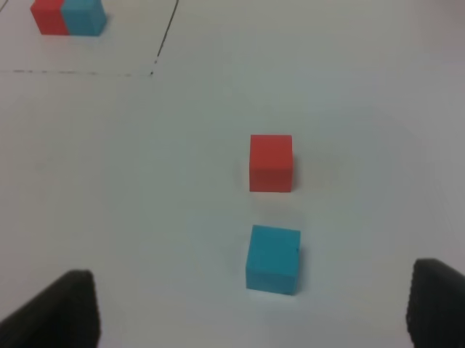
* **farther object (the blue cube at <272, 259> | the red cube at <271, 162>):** The red cube.
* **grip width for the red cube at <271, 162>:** 4 cm.
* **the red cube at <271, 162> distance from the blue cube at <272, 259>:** 10 cm.
